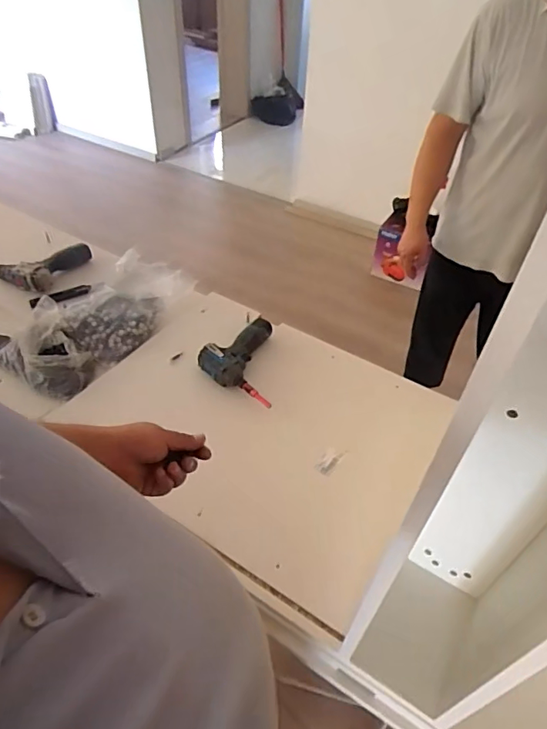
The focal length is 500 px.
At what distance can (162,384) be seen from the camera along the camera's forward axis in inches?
45.69

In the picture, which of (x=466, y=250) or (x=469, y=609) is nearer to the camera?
(x=469, y=609)

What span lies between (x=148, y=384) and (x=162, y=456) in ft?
1.779

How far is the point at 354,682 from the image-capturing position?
2.420 ft

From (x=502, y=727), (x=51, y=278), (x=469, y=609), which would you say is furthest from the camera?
(x=51, y=278)

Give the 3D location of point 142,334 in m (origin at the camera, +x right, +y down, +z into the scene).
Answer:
(-0.328, -0.075, 1.251)

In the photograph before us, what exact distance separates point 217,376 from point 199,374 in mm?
76

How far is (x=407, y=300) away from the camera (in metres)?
2.734

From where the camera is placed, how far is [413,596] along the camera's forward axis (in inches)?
31.26

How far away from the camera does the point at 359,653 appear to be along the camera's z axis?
716 millimetres

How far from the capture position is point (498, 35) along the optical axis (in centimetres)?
117.7

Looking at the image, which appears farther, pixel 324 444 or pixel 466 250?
pixel 466 250

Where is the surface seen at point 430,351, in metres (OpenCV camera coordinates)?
(0.531, -0.042, 1.700)

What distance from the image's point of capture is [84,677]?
23.9 centimetres

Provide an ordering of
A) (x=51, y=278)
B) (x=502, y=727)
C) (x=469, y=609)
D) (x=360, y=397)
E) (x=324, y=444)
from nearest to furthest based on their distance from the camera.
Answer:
(x=502, y=727)
(x=469, y=609)
(x=324, y=444)
(x=360, y=397)
(x=51, y=278)

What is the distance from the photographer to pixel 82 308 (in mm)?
1289

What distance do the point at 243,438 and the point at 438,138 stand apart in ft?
3.299

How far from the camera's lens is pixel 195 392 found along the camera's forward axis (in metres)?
1.140

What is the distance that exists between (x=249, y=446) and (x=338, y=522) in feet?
0.792

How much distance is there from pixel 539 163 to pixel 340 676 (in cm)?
121.5

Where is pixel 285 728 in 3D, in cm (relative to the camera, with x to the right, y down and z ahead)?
(3.1, 95.9, 130.0)

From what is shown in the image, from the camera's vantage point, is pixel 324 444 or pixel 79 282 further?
pixel 79 282

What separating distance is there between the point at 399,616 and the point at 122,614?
60.6 centimetres
